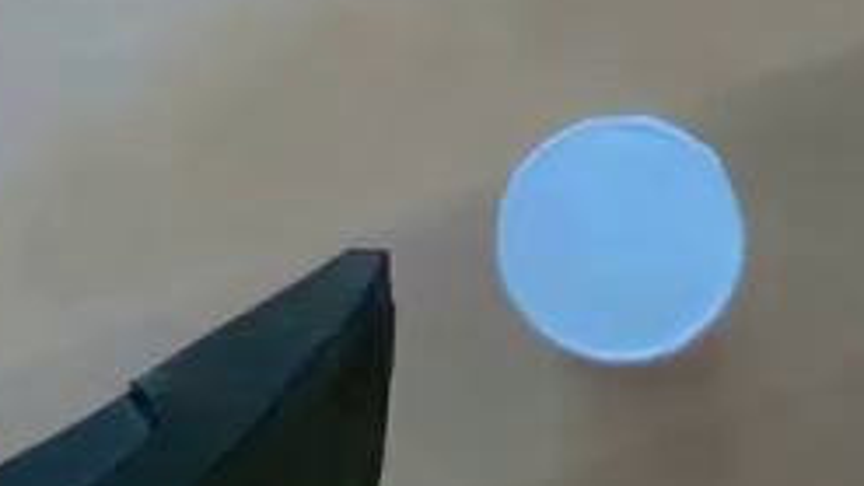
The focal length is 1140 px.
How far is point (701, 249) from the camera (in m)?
0.12
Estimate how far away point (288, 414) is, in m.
0.07
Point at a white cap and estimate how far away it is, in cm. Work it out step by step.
Pixel: (620, 211)
Edges: (498, 239), (743, 239)
Span in the image = 743 - 498 = 245 px
Real span: about 2.6 cm
Distance from the camera = focal length * real span / span in the image = 1140 * 2.6 / 245 = 12.1 cm
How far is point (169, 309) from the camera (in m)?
0.18
